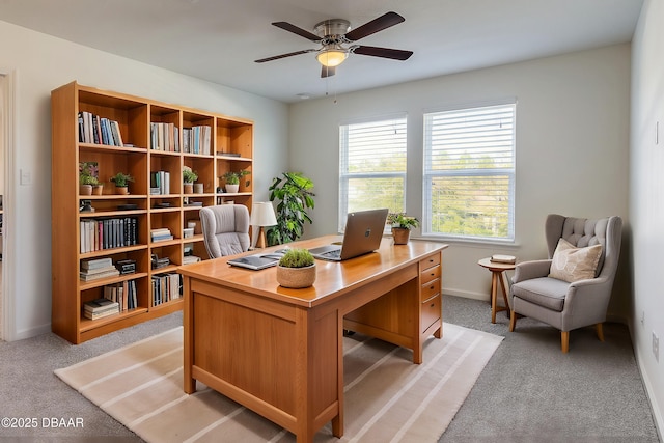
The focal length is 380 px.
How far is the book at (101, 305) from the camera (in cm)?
331.1
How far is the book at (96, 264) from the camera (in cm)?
326.4
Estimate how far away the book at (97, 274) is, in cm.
326.2
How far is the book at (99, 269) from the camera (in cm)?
325.1
